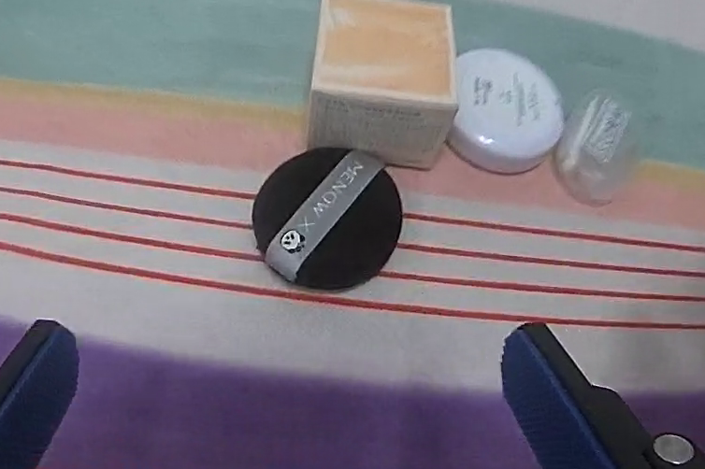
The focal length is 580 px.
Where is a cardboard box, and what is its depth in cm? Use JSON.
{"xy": [383, 94], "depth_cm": 19.1}
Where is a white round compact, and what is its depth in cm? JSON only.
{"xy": [508, 124], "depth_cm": 21.9}
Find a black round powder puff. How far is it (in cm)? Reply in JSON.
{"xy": [357, 247], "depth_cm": 19.6}
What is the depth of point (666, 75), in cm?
26.2
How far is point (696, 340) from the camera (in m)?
0.191
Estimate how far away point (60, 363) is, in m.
0.103
